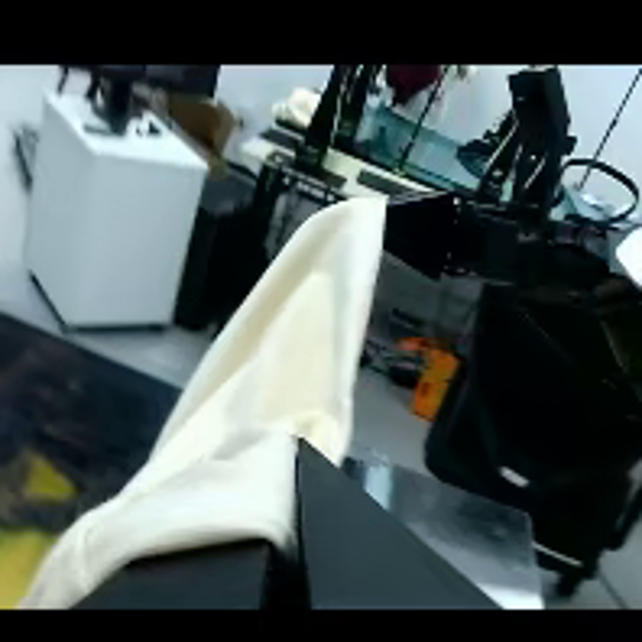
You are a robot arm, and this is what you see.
[request] 7.4 feet — is the point at <627, 465> closer than that to the camera?
[reply] Yep
[request] depth from camera for the point at <585, 556>
I need it in feet. Use a full sentence.
[reply] The point at <585, 556> is at a depth of 6.8 feet.
[request] I'd like the distance from the camera to the point at <513, 572>. I need it in feet. Use a full sentence.
[reply] The distance between the lens and the point at <513, 572> is 3.9 feet.
[request] Give the depth of the point at <526, 585> relative to the camera. I need it in feet. Use a full sentence.
[reply] The distance from the camera to the point at <526, 585> is 3.8 feet.
[request] How far do you reckon the point at <387, 500> is from the point at <585, 556>, in feet? Use a full sentence.
[reply] The point at <387, 500> and the point at <585, 556> sit about 3.5 feet from each other.
[request] camera to the point at <533, 585> distance pls
I need it in feet. Use a full sentence.
[reply] The depth at the point at <533, 585> is 3.9 feet.
[request] How far back from the lens is the point at <387, 500>, in feet? Use a full sentence.
[reply] The point at <387, 500> sits 4.1 feet from the camera.
